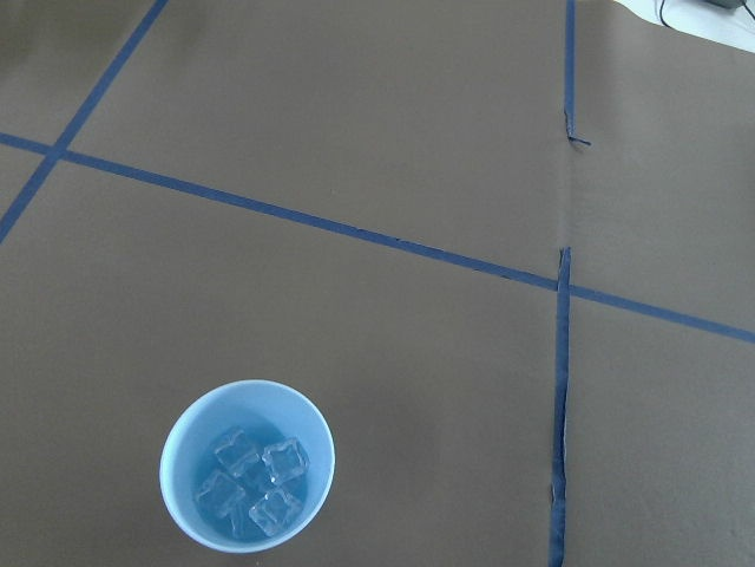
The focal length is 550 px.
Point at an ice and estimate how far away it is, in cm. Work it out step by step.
Pixel: (287, 461)
Edges: (268, 468), (303, 451)
Apparent span = sqrt((303 - 268)**2 + (468 - 451)**2) = 39 px
Physical span ~ 2.2 cm
Depth = focal length * physical span / apparent span = 550 * 2.2 / 39 = 31.0 cm
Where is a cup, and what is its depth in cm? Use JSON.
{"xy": [234, 404], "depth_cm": 27.8}
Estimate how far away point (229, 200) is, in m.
0.42
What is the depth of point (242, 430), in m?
0.30
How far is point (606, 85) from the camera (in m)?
0.56
